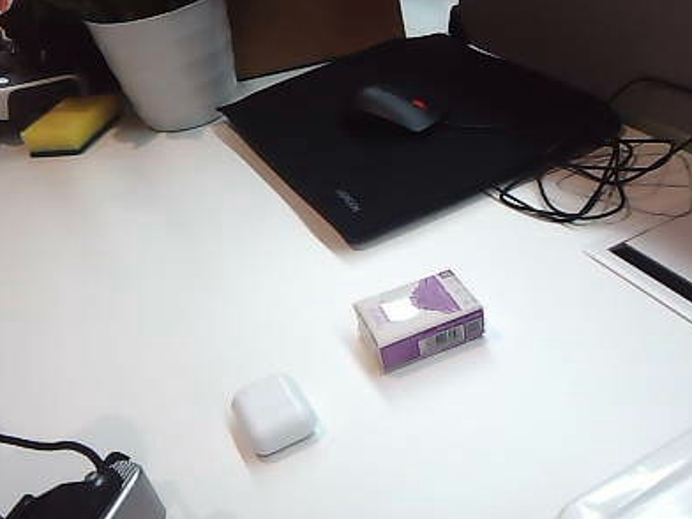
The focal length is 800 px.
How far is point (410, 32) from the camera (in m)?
1.058
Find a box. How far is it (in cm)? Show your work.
Position in the image: (424, 318)
Edges: (362, 340), (475, 299)
Span in pixels = √((475 − 362)² + (340 − 299)²) = 120 px
Actual span ≈ 8.0 cm
Distance = focal length × actual span ÷ span in pixels = 800 × 8.0 ÷ 120 = 53.3 cm
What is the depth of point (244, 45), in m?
0.984
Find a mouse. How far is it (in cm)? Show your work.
Position in the image: (382, 103)
Edges: (355, 96), (440, 120)
Span in pixels = √((440 − 355)² + (120 − 96)²) = 88 px
Actual span ≈ 8.8 cm
Distance = focal length × actual span ÷ span in pixels = 800 × 8.8 ÷ 88 = 80.0 cm
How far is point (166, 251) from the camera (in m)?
0.718
